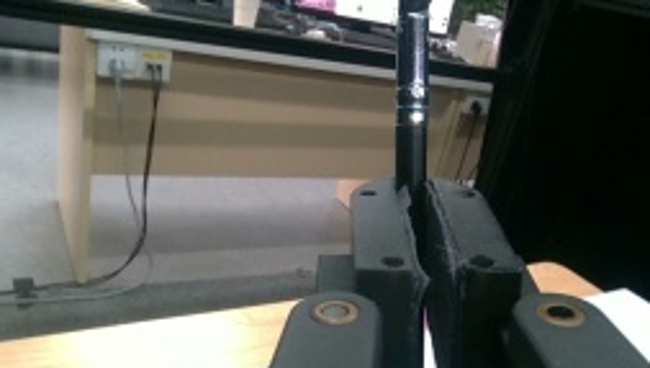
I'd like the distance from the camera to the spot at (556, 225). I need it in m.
1.53 metres

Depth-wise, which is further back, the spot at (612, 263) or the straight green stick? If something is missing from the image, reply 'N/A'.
N/A

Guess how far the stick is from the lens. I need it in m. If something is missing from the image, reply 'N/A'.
0.12 metres

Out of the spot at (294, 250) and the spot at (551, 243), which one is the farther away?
The spot at (294, 250)

